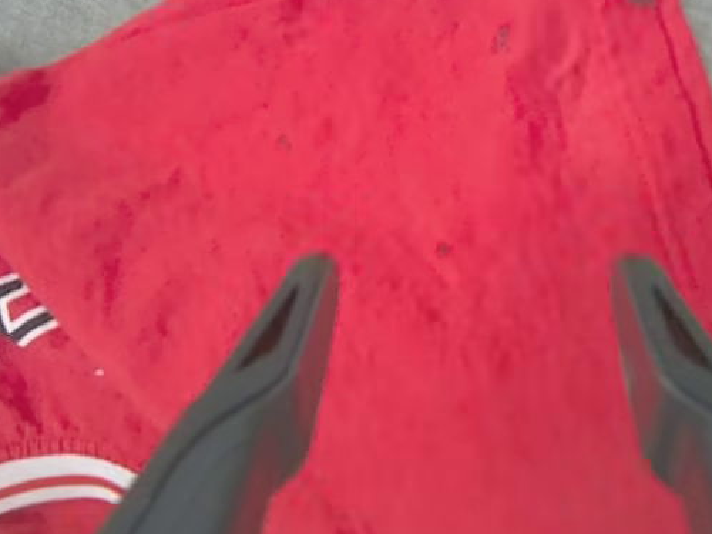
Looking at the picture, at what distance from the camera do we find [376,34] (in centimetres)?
20.0

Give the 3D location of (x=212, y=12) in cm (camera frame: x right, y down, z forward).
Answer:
(-4.3, -7.8, 21.7)

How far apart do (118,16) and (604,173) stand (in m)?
0.162

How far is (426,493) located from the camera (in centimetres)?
20.0

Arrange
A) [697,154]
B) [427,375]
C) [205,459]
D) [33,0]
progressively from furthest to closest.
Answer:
[33,0], [427,375], [697,154], [205,459]

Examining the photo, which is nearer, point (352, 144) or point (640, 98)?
point (640, 98)

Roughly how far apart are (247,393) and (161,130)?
15.8 cm

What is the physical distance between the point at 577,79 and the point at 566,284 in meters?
0.055

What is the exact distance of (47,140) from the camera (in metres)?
0.230

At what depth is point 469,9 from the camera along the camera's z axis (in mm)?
187

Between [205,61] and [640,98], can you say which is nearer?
[640,98]

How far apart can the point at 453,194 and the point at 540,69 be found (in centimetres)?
4.2

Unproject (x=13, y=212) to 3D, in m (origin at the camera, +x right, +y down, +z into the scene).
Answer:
(-0.100, -0.016, 0.222)

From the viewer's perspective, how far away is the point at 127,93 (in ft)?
0.747

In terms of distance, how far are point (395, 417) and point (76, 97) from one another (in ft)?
0.465

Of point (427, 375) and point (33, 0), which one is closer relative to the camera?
point (427, 375)

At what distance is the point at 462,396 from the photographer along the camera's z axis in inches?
7.69

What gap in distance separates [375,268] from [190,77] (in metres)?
0.083

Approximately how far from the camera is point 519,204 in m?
0.187

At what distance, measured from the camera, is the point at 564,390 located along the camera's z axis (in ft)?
0.608

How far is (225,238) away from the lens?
8.41 inches

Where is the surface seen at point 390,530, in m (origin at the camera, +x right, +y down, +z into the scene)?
(0.010, 0.076, 0.204)

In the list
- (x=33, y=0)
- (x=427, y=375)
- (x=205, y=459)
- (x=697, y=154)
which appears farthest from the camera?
(x=33, y=0)
